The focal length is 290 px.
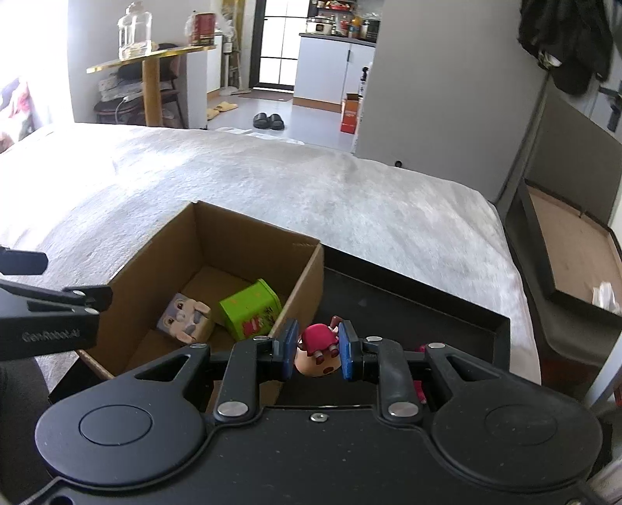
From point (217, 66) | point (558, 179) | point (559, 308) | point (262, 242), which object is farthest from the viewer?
point (217, 66)

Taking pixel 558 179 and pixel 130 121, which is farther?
pixel 130 121

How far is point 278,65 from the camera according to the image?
267.1cm

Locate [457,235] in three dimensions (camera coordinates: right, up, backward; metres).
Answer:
(0.249, 0.038, -0.480)

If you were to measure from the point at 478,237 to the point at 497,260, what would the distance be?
5.9 centimetres

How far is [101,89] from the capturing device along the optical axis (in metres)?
1.109

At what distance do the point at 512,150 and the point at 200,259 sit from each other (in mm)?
1642

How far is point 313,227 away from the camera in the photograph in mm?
458

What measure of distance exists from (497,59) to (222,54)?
2590 mm

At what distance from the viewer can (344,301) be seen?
343 mm

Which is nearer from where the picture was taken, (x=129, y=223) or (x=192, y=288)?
(x=192, y=288)

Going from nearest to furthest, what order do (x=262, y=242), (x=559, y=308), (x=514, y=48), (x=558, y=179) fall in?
(x=262, y=242)
(x=559, y=308)
(x=558, y=179)
(x=514, y=48)

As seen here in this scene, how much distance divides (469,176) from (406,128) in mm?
455

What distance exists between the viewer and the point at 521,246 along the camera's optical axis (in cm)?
54.3

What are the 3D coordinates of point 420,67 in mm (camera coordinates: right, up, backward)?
(503, 945, -1157)

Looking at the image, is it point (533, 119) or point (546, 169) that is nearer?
point (546, 169)

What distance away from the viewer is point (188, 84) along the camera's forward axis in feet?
4.706

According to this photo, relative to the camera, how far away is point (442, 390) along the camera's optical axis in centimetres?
6.7

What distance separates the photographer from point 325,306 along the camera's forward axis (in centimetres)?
33.4

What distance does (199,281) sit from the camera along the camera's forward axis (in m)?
0.325

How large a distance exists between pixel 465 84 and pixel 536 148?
849mm

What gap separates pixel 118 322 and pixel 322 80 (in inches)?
106.50

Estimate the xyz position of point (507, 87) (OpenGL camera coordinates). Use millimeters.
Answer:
(960, 863, -1056)
